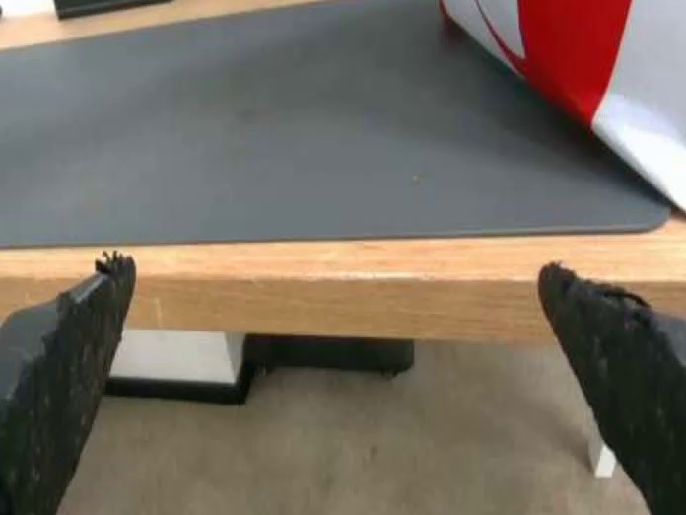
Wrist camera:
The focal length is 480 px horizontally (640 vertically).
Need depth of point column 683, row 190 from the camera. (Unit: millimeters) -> 207 mm
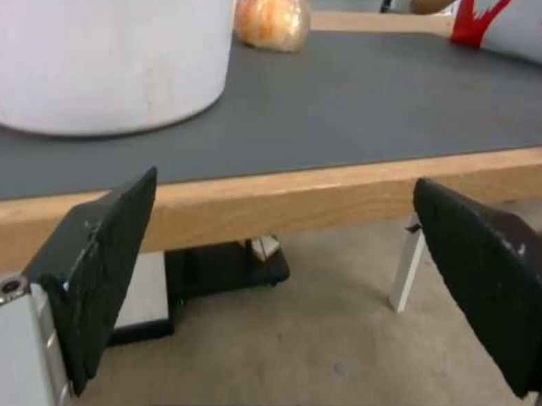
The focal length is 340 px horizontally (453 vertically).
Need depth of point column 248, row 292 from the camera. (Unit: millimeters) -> 1258 mm
